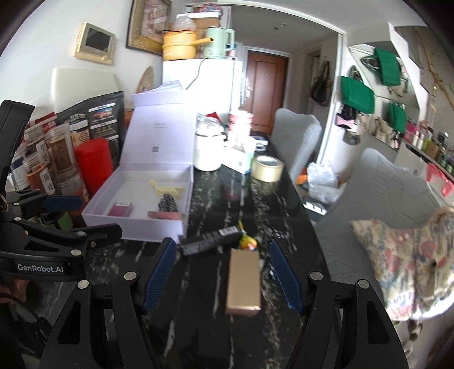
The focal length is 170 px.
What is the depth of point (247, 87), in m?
3.354
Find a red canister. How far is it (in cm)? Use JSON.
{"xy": [93, 158], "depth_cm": 33.5}
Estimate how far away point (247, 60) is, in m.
2.983
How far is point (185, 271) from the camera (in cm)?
27.0
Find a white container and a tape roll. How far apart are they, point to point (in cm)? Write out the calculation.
White container: pixel (158, 148), depth ≈ 46.6 cm
Tape roll: pixel (265, 168), depth ≈ 51.8 cm
Gap in the image plane ≈ 32.0 cm
Depth gap = 51.8 − 46.6 = 5.2 cm
Total distance = √(gap in the image plane² + depth gap²) = √(32.0² + 5.2²) = 32.4 cm
